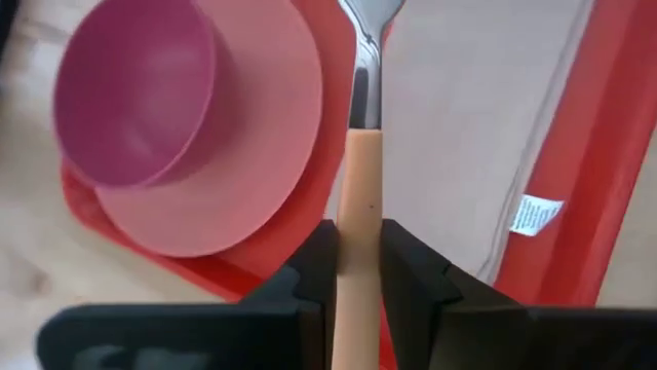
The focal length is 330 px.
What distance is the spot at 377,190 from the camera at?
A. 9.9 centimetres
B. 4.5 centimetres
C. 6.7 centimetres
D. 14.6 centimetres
A

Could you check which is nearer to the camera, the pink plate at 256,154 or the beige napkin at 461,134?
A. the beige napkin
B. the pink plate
A

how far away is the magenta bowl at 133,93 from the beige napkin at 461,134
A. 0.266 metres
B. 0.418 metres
A

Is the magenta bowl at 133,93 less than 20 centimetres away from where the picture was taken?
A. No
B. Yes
A

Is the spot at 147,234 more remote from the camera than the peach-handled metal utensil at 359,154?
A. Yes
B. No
A

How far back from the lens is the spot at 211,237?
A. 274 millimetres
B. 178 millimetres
A

